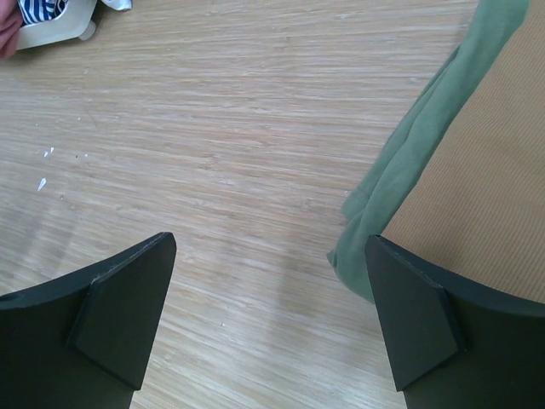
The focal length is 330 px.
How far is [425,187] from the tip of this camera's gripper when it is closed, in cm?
9.1

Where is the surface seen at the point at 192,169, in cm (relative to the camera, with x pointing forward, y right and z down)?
(31.6, -7.7, -3.2)

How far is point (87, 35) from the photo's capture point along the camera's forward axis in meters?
0.448

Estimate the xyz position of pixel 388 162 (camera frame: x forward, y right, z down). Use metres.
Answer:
(0.217, 0.075, -0.027)

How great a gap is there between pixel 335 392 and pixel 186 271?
15.0 centimetres

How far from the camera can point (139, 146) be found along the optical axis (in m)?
0.353

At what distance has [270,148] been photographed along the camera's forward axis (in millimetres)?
292

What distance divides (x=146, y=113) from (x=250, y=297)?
23.6 centimetres

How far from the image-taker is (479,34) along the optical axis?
0.212 m

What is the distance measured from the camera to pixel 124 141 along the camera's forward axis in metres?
0.364

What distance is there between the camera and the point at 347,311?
0.753 feet

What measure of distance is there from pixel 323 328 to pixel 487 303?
0.170m

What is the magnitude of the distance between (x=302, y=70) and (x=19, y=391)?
0.297 meters

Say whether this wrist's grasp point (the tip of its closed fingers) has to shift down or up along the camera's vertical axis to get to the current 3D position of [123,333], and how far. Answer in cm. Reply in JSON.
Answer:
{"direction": "down", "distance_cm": 2.2}

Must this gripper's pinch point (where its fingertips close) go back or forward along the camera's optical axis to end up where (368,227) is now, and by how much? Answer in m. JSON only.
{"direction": "forward", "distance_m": 0.046}

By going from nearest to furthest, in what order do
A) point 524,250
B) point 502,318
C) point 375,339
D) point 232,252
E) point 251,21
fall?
point 502,318
point 524,250
point 375,339
point 232,252
point 251,21

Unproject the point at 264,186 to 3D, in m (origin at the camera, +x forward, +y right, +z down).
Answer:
(0.283, -0.008, -0.015)

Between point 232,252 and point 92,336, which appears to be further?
point 232,252

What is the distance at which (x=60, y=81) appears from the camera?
0.447 meters

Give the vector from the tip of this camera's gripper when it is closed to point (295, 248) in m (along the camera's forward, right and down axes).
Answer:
(0.107, 0.020, 0.016)

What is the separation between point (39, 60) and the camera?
1.582ft

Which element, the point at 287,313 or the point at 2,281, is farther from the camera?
the point at 2,281

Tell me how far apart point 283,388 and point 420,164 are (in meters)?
0.175

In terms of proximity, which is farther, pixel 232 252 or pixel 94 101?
pixel 94 101

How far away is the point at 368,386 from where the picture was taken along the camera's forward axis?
21.1cm

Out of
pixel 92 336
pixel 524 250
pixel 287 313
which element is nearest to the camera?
pixel 92 336

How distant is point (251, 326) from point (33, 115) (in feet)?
1.387
